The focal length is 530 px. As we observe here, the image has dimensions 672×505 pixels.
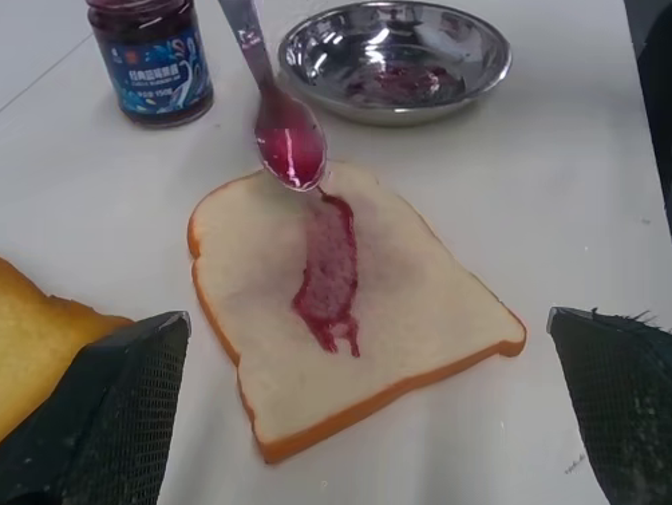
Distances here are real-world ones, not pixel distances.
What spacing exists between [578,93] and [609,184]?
8.6 centimetres

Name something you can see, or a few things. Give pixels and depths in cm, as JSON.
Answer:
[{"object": "shallow metal bowl", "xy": [396, 58], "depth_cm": 35.9}]

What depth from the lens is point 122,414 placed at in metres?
0.07

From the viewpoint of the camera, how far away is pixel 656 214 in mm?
258

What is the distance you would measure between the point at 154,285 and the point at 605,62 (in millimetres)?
320

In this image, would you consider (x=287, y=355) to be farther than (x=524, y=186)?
No

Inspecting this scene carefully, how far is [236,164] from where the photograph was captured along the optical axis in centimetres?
28.7

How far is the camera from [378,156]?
29.0 centimetres

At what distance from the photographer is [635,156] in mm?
289

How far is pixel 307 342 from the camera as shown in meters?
0.20

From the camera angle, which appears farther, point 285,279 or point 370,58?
point 370,58

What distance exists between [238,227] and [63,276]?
82 millimetres

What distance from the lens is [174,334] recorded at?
0.10 meters

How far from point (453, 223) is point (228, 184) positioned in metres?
0.11

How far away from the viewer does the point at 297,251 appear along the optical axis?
231 mm

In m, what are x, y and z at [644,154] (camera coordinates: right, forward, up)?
(0.167, 0.290, 0.053)

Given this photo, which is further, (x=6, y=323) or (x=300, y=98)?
(x=300, y=98)

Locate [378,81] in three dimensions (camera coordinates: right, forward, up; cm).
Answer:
(2.6, 34.2, 10.8)
